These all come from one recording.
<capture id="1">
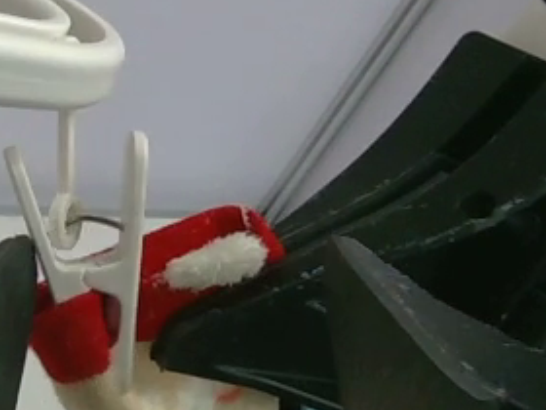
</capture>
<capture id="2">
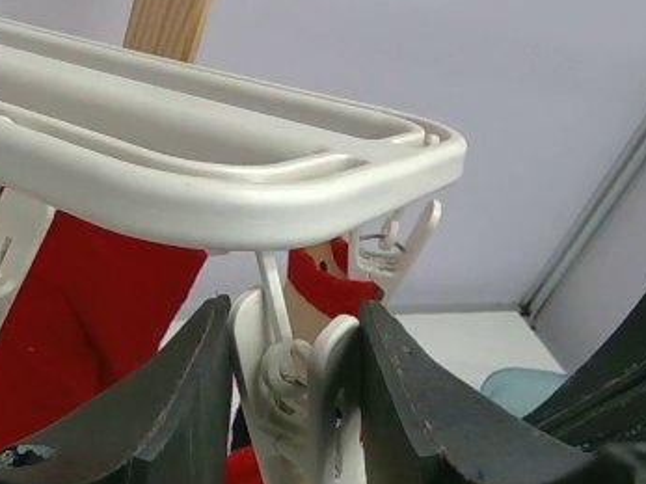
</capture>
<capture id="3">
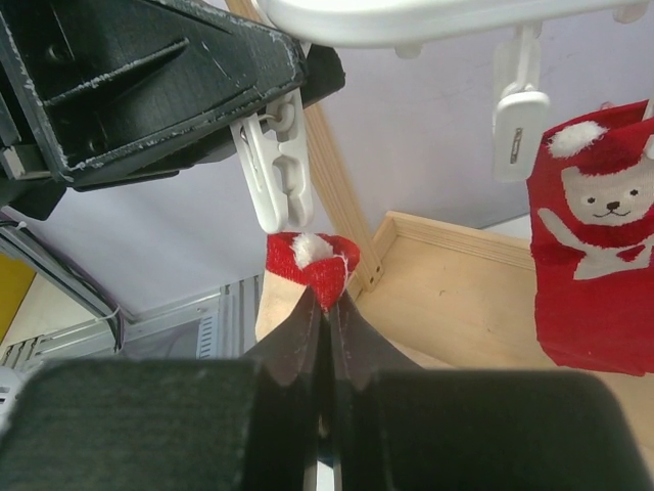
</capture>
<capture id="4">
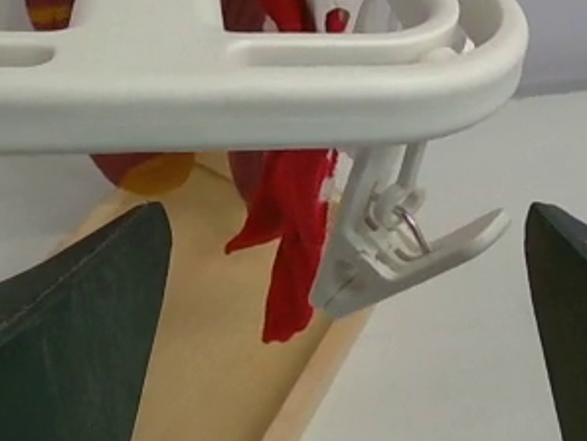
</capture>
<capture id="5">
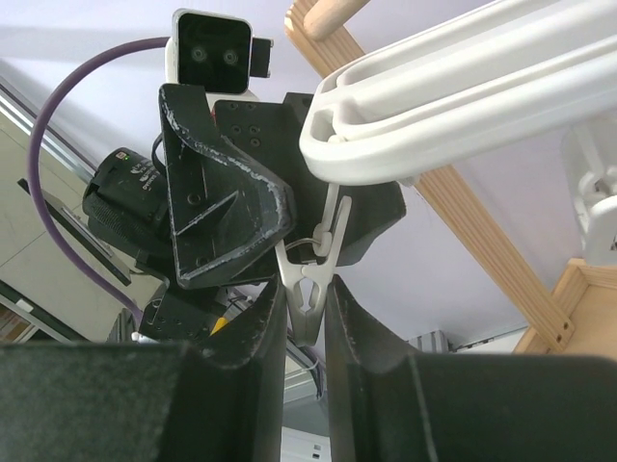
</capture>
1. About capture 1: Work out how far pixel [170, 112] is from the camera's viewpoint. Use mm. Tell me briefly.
In camera coordinates, pixel [170, 112] has a depth of 958 mm.
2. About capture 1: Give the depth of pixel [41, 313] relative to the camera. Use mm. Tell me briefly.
Pixel [41, 313] lies at roughly 154 mm from the camera.
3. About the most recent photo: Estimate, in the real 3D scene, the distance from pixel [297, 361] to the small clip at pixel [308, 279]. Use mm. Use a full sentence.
The actual distance between pixel [297, 361] and the small clip at pixel [308, 279] is close to 746 mm.
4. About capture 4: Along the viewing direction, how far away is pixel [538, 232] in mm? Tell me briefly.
The depth of pixel [538, 232] is 141 mm.
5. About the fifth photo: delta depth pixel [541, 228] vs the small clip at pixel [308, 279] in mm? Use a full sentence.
Depth-wise, pixel [541, 228] exceeds the small clip at pixel [308, 279] by 422 mm.
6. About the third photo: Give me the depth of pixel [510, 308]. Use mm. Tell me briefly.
Pixel [510, 308] sits 555 mm from the camera.
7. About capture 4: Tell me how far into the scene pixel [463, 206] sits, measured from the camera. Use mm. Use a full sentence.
From where the picture was taken, pixel [463, 206] is about 768 mm away.
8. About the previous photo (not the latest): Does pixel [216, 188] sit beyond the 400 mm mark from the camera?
Yes.
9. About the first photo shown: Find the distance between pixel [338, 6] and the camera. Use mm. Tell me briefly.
The z-distance from the camera to pixel [338, 6] is 990 mm.
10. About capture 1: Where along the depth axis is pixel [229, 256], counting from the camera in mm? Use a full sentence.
Seen from the camera, pixel [229, 256] lies at a depth of 171 mm.
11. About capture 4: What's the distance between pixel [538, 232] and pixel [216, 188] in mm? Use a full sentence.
Measured in 3D, the distance from pixel [538, 232] to pixel [216, 188] is 606 mm.
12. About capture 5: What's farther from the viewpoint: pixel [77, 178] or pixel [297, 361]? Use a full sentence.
Of the pair pixel [77, 178] and pixel [297, 361], the one farther out is pixel [297, 361].
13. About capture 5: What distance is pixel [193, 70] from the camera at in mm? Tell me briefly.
Pixel [193, 70] has a depth from the camera of 214 mm.
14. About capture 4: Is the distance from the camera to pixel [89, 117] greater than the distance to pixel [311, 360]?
No.
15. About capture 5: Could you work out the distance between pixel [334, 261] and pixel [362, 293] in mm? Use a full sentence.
A string stretched from pixel [334, 261] to pixel [362, 293] would measure 589 mm.
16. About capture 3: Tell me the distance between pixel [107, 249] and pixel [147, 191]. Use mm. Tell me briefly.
The distance of pixel [107, 249] from pixel [147, 191] is about 148 mm.
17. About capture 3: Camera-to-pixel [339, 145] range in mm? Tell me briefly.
Pixel [339, 145] appears at a camera distance of 580 mm.
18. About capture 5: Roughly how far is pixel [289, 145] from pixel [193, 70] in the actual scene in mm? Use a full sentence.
A straight line from pixel [289, 145] to pixel [193, 70] would be 75 mm long.
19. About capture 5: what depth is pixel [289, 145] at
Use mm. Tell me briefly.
The distance from the camera to pixel [289, 145] is 200 mm.
